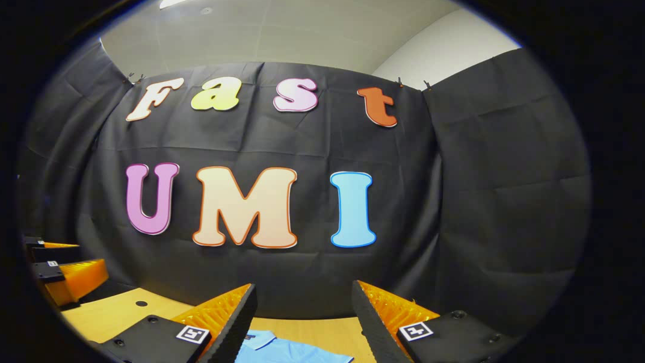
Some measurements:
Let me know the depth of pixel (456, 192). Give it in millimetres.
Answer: Depth: 754 mm.
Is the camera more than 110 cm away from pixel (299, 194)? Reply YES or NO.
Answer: NO
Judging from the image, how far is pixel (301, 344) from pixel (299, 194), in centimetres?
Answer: roughly 57.5 cm
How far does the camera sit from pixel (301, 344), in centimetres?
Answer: It's about 36.7 cm away.
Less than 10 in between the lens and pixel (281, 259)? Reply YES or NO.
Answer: NO
